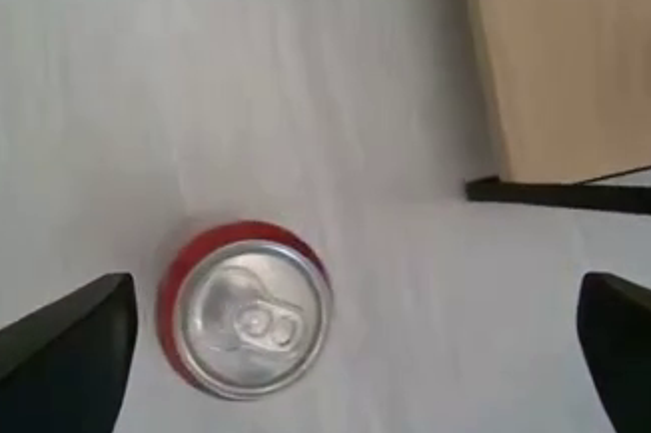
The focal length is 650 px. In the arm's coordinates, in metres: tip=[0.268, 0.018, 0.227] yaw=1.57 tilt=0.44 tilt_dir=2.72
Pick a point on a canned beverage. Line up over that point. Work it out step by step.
Canned beverage: at (246, 290)
Where the gripper would land: (270, 262)
Gap right in the image ≈ -0.008 m
Gap up in the image ≈ -0.010 m
Image right, in the arm's axes = (cos(yaw), sin(yaw)) = (cos(1.57), sin(1.57)) = (0.001, 1.000)
Image up, in the arm's axes = (-sin(yaw), cos(yaw)) = (-1.000, 0.001)
Move = gap right · image right + gap up · image up = -0.008 · (0.001, 1.000) + (-0.010) · (-1.000, 0.001) = (0.010, -0.008) m
Target = tip + move = (0.268, 0.018) + (0.010, -0.008) = (0.278, 0.010) m
Length of the move = √(0.010² + (-0.008)²) = 0.013 m
Lined up before the move (within 0.02 m)? 0.013 < 0.02, so yes
